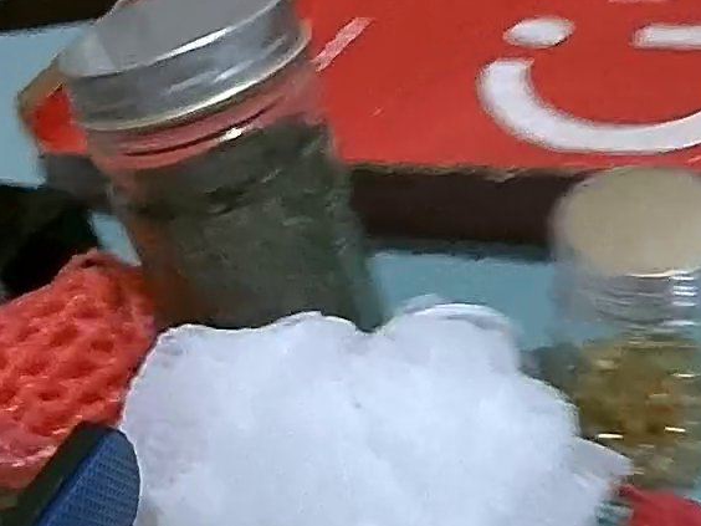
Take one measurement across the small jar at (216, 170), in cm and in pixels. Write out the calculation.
True size ≈ 5.0 cm
Endpoints: (113, 200), (330, 139)
Size in the image = √((330 - 113)² + (200 - 139)²) = 225 px
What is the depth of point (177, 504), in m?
0.121
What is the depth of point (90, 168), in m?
0.308
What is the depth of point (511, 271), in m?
0.258
